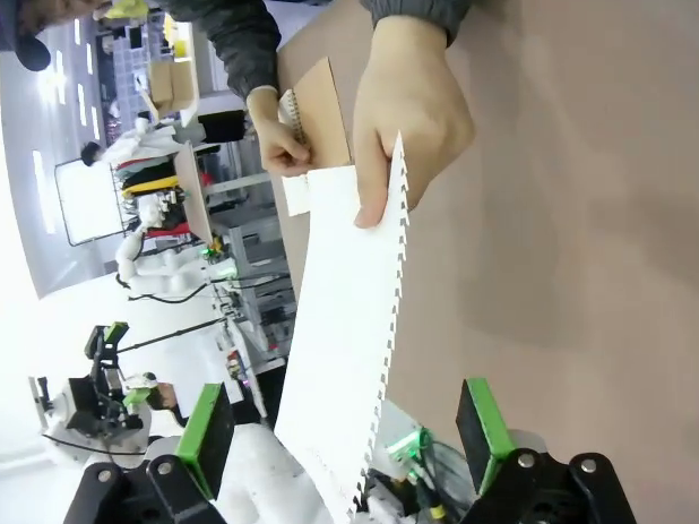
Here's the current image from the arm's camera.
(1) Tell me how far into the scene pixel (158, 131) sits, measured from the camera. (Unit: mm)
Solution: 3828
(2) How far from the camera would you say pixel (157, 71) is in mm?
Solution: 1600
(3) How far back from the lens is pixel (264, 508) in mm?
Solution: 727
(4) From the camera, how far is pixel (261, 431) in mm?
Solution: 848
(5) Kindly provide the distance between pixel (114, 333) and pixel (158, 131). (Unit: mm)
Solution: 4034
